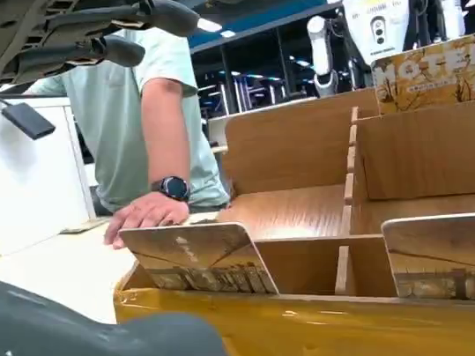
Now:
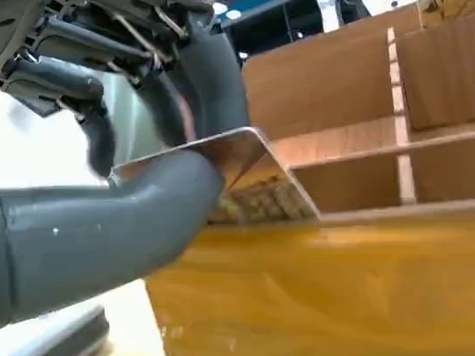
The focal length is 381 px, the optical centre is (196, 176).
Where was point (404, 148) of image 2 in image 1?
[345, 238]
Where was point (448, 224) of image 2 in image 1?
[364, 314]
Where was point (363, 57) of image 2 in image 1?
[332, 129]
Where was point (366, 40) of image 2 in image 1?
[334, 114]
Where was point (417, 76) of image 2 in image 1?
[374, 152]
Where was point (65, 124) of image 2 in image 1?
[59, 144]
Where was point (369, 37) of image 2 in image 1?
[337, 112]
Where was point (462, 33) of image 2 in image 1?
[411, 123]
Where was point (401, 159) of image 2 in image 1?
[341, 248]
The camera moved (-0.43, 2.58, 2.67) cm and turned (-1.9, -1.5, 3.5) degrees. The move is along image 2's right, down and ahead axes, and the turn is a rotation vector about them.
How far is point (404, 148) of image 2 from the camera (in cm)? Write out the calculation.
Same point in image 1: (345, 238)
Lens distortion: small
Without the rotation = (345, 238) rotated by (1.9, 1.5, -3.5) degrees = (359, 216)
Shift in y = 216 - 148 = 68 px
Pixels from centre = 216 - 176 = 40 px
Depth = (focal length * move down - pixels from centre * move ahead) / shift = (381 * 2.58 - 40 * 2.67) / 68 = (982.98 - 106.8) / 68 = 876.18 / 68 = 12.9 cm
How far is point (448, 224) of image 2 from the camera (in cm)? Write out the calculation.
Same point in image 1: (364, 314)
Lens distortion: small
Without the rotation = (364, 314) rotated by (1.9, 1.5, -3.5) degrees = (382, 291)
Shift in y = 291 - 224 = 67 px
Pixels from centre = 291 - 176 = 115 px
Depth = (focal length * move down - pixels from centre * move ahead) / shift = (381 * 2.58 - 115 * 2.67) / 67 = (982.98 - 307.05) / 67 = 675.93 / 67 = 10.1 cm
